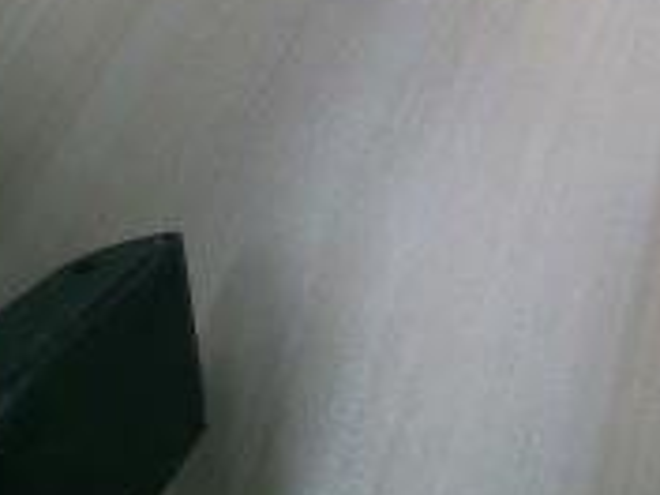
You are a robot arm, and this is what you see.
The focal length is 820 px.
- What is the distance between the camera and the point at 268,399 in centimetres? Return JSON.
- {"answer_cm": 10.3}
- Report the depth value at the point at 485,80. Give it in centimetres. Return JSON.
- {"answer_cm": 11.7}
- How much distance separates the camera from the point at 571,316 in centimetres? Return JSON.
- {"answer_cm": 10.0}
- I want to know how far the point at 478,151 is from the camera. Give it in centimetres. Return JSON.
- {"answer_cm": 11.2}
